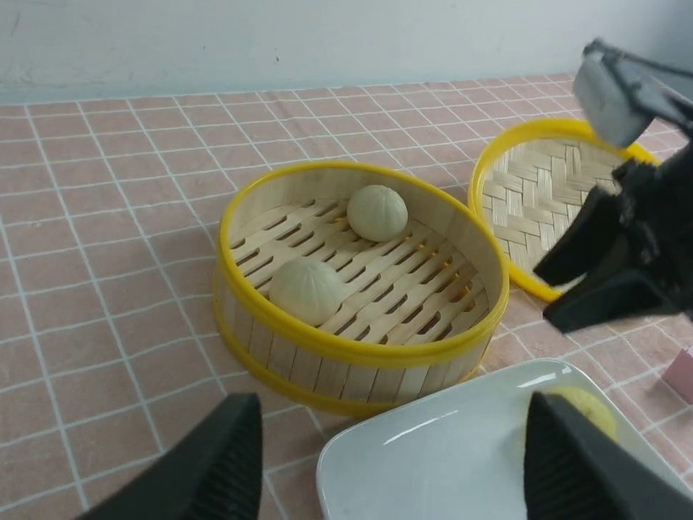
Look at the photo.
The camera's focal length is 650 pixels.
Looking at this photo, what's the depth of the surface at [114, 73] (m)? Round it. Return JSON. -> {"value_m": 0.69}
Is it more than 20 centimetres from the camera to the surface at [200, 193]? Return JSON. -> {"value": true}
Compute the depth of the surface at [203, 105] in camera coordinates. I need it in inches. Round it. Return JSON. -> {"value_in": 27}
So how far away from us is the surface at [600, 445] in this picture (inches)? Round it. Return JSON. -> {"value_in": 4}
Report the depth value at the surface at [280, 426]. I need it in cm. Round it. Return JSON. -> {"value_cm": 42}
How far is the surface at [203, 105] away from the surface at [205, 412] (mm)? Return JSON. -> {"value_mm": 380}
